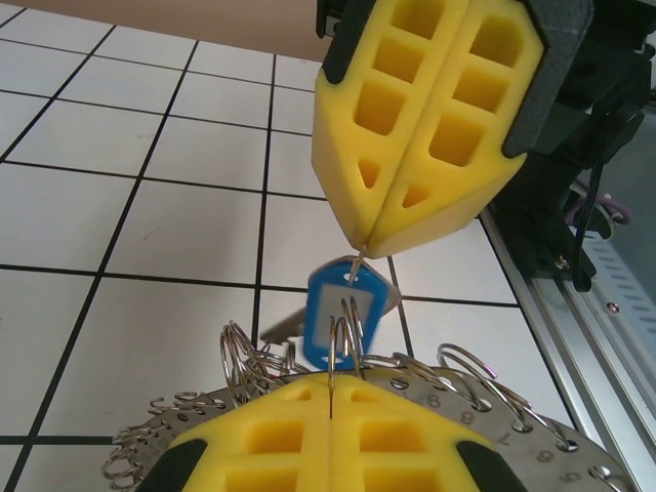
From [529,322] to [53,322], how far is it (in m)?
0.316

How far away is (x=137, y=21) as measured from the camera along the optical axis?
544mm

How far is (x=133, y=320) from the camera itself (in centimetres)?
23.9

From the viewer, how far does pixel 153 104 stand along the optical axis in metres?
0.401

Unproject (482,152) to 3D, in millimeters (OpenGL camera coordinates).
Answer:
(34, 21, -89)

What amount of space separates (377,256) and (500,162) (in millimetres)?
35

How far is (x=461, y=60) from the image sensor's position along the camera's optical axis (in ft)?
0.294

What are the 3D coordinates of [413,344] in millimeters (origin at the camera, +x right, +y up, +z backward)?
(58, -64, -267)

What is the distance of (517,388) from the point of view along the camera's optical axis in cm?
25.9

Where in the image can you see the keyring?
(513, 410)

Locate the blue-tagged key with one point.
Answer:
(349, 308)

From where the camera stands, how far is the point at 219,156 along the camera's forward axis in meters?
0.364

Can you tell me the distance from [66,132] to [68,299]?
180mm

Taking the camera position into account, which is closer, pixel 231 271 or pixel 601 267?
pixel 231 271

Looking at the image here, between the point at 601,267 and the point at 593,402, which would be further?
the point at 601,267

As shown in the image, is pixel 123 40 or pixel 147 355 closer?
pixel 147 355

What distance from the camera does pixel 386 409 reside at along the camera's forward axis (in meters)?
0.074

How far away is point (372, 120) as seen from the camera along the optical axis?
0.319 feet

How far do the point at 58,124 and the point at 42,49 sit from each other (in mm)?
148
